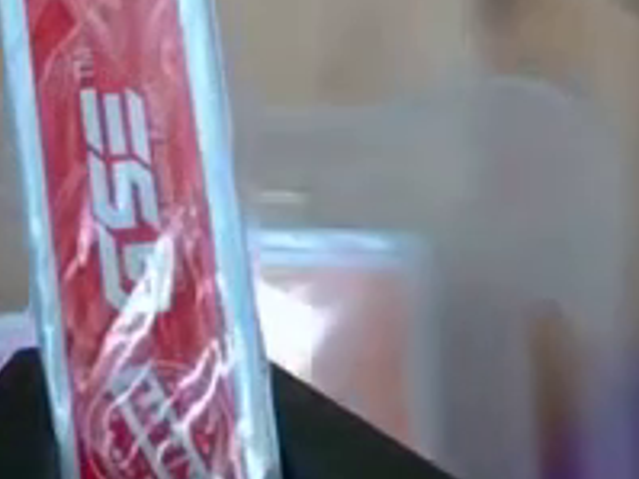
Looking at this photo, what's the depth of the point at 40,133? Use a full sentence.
Measured from the camera, the point at 40,133 is 0.084 meters away.
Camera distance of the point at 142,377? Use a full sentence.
From where the picture was taken, the point at 142,377 is about 0.083 meters away.
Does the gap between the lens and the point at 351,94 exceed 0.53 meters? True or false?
False.
